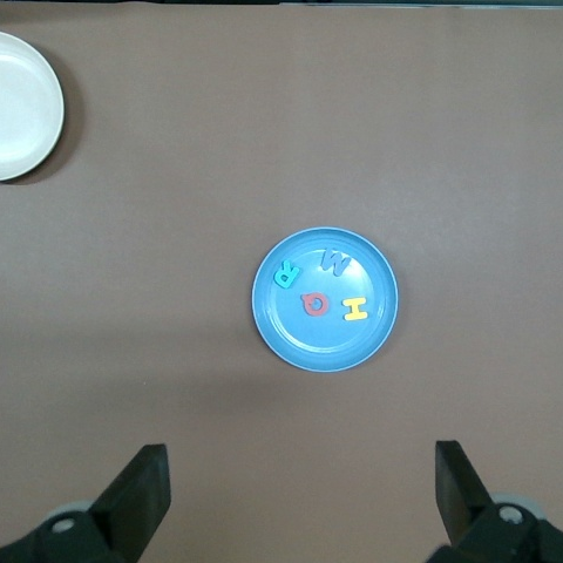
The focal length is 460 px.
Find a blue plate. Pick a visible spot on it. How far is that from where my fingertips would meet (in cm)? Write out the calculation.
Where the fingertips would meet: at (303, 448), depth: about 16.4 cm
Blue plate: at (324, 287), depth: about 63.3 cm
Ahead = object depth - fingertip depth = 63.3 - 16.4 = 46.9 cm
Right of the fingertips: about -0.2 cm
Down from the fingertips: about -5.3 cm
Distance = sqrt(ahead^2 + right^2 + down^2) = sqrt(46.9^2 + (-0.2)^2 + (-5.3)^2) = 47.2 cm
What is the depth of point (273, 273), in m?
0.625
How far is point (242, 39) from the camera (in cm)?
62.5
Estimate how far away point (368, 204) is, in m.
0.637
